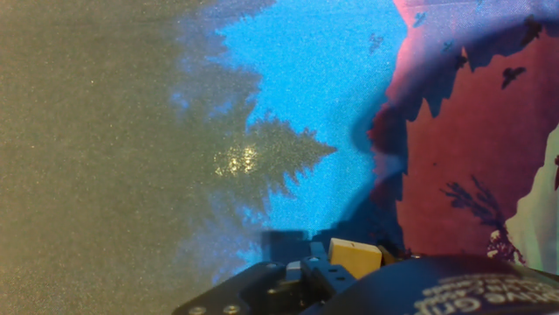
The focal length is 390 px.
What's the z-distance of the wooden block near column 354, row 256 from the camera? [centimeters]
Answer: 19.0 cm
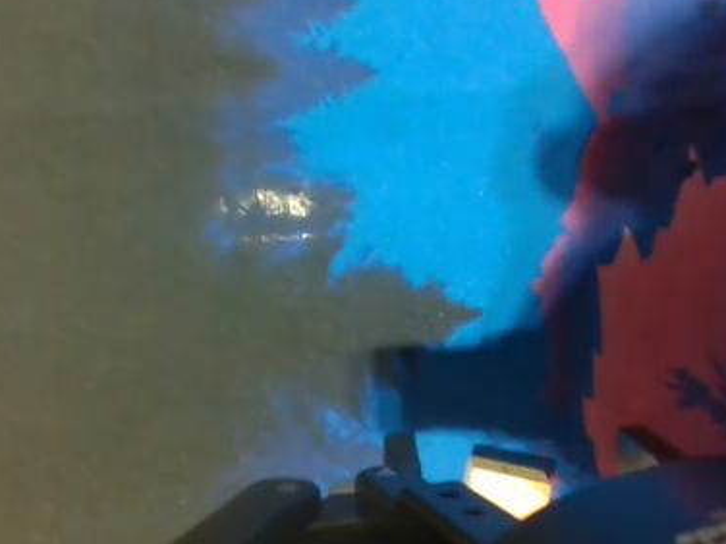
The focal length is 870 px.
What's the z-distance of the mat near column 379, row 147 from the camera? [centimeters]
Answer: 29.3 cm
